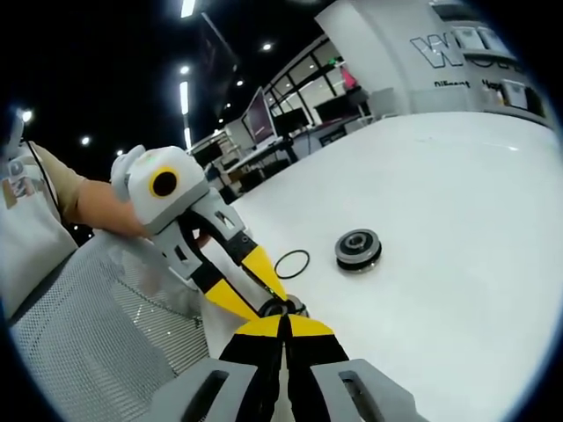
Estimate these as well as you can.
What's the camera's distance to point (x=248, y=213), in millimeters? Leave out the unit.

418

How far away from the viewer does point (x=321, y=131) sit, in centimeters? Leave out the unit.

172.4

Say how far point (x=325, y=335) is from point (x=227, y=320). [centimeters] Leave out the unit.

13.1

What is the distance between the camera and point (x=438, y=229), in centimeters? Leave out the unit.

13.3

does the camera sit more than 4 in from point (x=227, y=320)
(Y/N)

Y.

